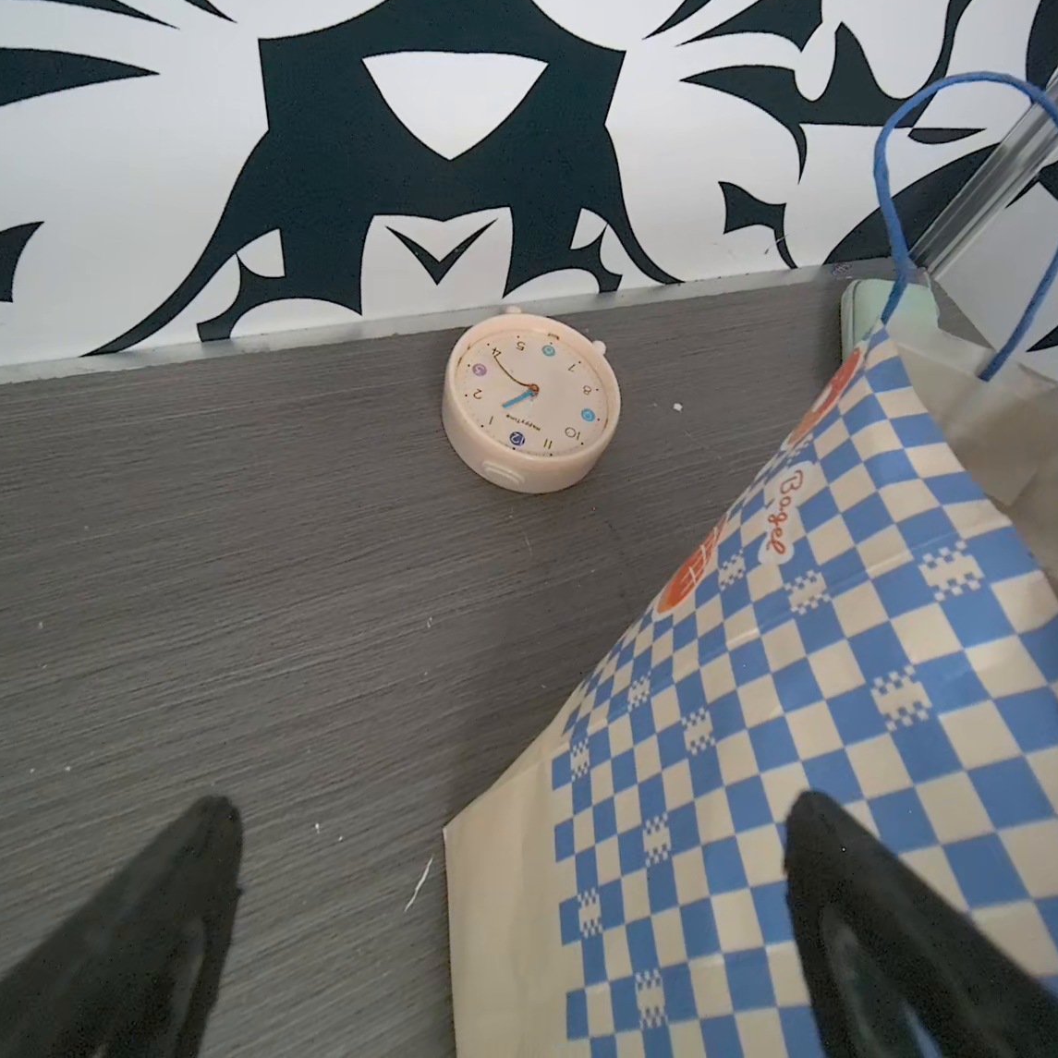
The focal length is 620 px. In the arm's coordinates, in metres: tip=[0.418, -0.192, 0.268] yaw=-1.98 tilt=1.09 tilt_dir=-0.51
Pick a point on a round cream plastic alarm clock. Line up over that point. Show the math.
Round cream plastic alarm clock: pixel (529, 394)
Spot straight below the gripper: (399, 914)
Offset right in the image ≈ 0.061 m
Offset up in the image ≈ 0.284 m
Image right, in the arm's axes = (cos(yaw), sin(yaw)) = (cos(-1.98), sin(-1.98)) = (-0.398, -0.917)
Image up, in the arm's axes = (-sin(yaw), cos(yaw)) = (0.917, -0.398)
Move = offset right × image right + offset up × image up = 0.061 × (-0.398, -0.917) + 0.284 × (0.917, -0.398) = (0.236, -0.169) m
Target = tip + move = (0.418, -0.192) + (0.236, -0.169) = (0.654, -0.361) m
Length of the move = √(0.236² + (-0.169)²) = 0.290 m
Lined up to begin with (within 0.02 m)? 0.290 ≥ 0.02, so no
